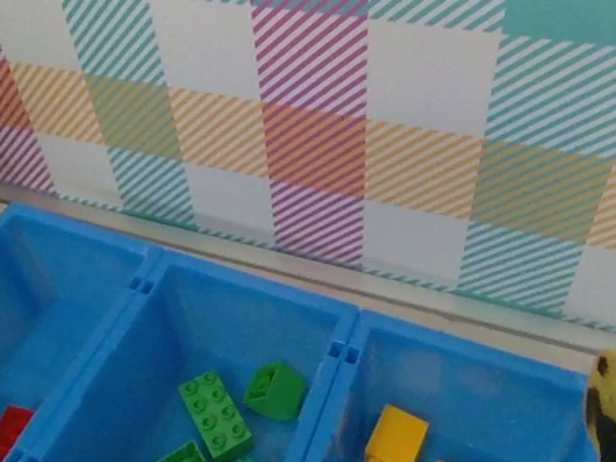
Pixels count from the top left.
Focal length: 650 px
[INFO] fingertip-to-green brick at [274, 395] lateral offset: 10 mm to the right
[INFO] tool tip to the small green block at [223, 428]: 418 mm
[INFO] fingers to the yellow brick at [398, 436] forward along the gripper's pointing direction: 242 mm
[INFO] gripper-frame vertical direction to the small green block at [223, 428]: down
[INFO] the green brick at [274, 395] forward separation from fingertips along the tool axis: 282 mm
